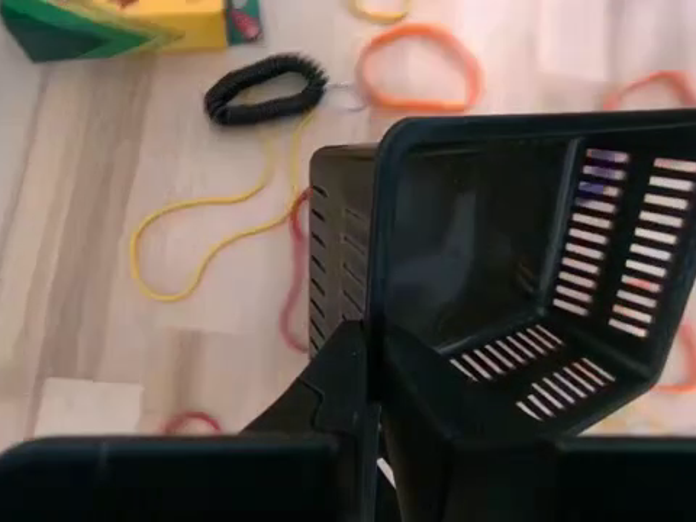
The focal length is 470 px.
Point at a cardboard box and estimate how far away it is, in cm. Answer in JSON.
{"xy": [65, 29], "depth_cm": 21.3}
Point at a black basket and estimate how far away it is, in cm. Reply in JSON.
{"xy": [509, 226], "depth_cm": 20.9}
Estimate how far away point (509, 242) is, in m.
0.212
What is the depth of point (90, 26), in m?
0.214
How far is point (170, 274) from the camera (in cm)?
21.7
